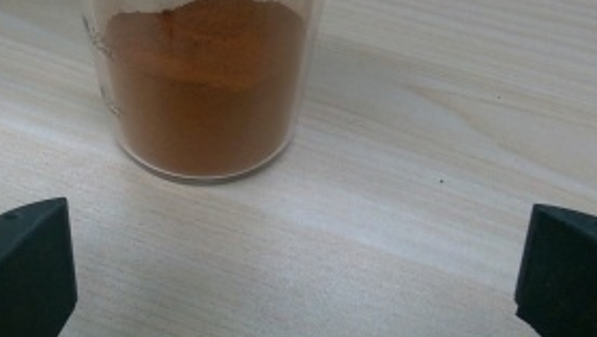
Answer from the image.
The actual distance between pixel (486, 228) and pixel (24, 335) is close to 6.2 inches.
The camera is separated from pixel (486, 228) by 7.1 inches.
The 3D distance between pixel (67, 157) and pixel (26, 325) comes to 4.4 inches.
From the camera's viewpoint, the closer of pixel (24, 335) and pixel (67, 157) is pixel (24, 335).
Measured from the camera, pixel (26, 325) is 2.7 inches away.
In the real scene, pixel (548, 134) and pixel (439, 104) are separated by 1.9 inches, point to point.
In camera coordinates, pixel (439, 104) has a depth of 8.6 inches.
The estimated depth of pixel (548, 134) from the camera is 8.6 inches.
